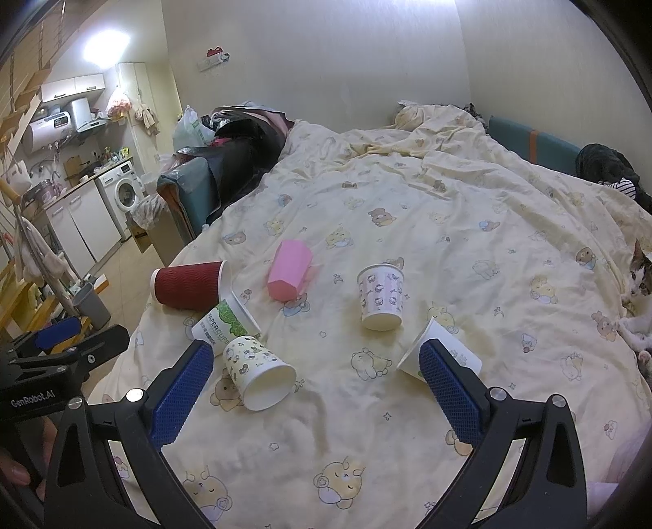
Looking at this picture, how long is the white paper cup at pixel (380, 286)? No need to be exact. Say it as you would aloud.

Nine centimetres

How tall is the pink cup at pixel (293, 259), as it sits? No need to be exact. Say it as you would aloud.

Five centimetres

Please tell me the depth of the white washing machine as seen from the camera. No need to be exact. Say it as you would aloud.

Two hundred five centimetres

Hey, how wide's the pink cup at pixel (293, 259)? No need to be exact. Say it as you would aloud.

Six centimetres

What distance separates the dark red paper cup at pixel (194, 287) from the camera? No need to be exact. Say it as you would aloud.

Thirty-five centimetres

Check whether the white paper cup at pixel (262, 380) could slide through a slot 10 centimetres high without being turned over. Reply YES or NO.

YES

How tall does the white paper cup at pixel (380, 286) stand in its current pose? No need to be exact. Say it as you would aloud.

Five centimetres

